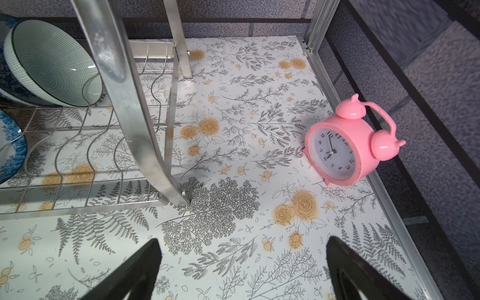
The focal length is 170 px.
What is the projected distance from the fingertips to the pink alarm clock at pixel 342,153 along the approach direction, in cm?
17.1 cm
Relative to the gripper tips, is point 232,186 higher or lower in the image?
higher
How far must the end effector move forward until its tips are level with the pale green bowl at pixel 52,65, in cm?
23.2 cm
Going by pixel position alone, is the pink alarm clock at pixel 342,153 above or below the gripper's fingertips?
above
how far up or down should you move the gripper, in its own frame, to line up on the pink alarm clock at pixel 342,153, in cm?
3.1 cm down
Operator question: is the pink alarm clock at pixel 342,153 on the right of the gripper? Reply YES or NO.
YES
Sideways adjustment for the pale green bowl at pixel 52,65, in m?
0.307 m left
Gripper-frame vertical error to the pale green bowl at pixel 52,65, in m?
0.083 m up
